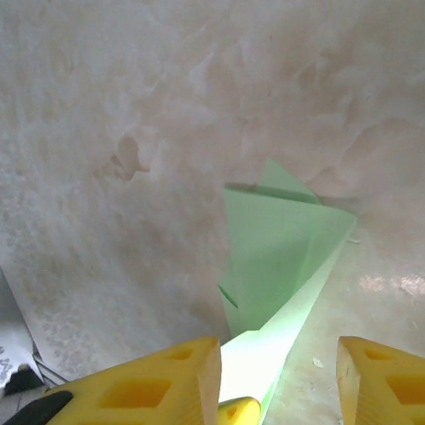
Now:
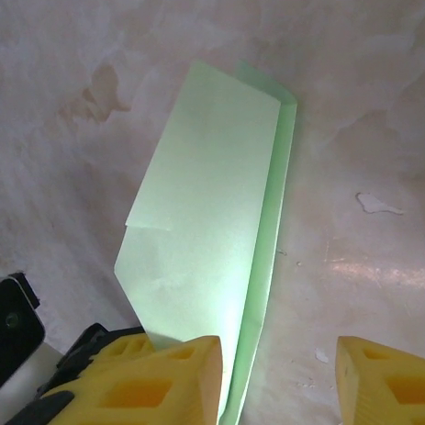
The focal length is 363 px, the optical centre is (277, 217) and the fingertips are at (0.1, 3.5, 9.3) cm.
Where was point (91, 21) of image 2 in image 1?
[115, 105]
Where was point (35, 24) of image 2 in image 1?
[71, 107]
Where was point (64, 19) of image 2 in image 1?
[94, 103]
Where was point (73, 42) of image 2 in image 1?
[102, 120]
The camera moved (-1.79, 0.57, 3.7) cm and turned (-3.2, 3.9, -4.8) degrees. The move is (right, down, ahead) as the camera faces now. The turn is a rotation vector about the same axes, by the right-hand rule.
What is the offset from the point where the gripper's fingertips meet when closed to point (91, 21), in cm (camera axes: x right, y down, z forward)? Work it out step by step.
Match in image 1: (115, 105)
Lens distortion: small
Corrected for the turn = (115, 105) rotated by (3.2, -3.9, 4.8) degrees = (92, 63)
Parallax in y = 63 − 21 = 42 px
Pixels from centre = 63 − 217 = -154 px
Depth = (focal length × move down − pixels from centre × move ahead) / parallax = (363 × 0.57 − (-154) × 3.7) / 42 = (206.91 − (-569.8)) / 42 = 776.71 / 42 = 18.5 cm
Right of the camera ≈ -9.6 cm
Down from the camera ≈ -10.2 cm
Offset = (right, down, depth) − fingertips = (-9.6, -10.2, 18.5) − (0.1, 3.5, 9.3) = (-9.7, -13.7, 9.2) cm
Would the fingertips close on that exact spot? no
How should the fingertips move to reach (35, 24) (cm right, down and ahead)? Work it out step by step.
Match in image 1: (71, 107)
Lens distortion: small
Corrected for the turn = (71, 107) rotated by (3.2, -3.9, 4.8) degrees = (44, 60)
Parallax in y = 60 − 24 = 36 px
Pixels from centre = 60 − 217 = -157 px
Depth = (focal length × move down − pixels from centre × move ahead) / parallax = (363 × 0.57 − (-157) × 3.7) / 36 = (206.91 − (-580.9)) / 36 = 787.81 / 36 = 21.9 cm
Right of the camera ≈ -14.8 cm
Down from the camera ≈ -11.9 cm
Offset = (right, down, depth) − fingertips = (-14.8, -11.9, 21.9) − (0.1, 3.5, 9.3) = (-14.9, -15.4, 12.6) cm
Would the fingertips close on that exact spot? no
